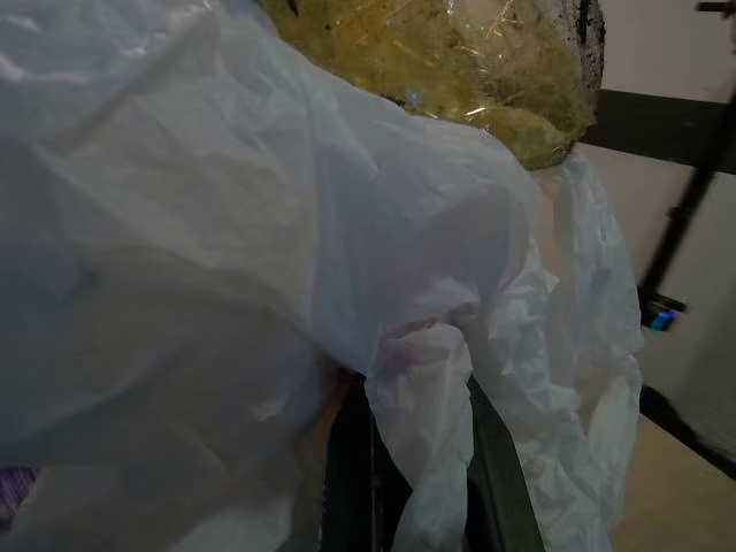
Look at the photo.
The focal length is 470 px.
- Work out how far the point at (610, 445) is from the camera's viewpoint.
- 5.5 inches.
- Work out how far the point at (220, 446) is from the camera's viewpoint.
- 3.3 inches.
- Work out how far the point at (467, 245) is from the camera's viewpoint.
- 3.2 inches.
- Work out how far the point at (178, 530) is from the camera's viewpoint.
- 3.8 inches.
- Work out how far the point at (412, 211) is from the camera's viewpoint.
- 3.0 inches.
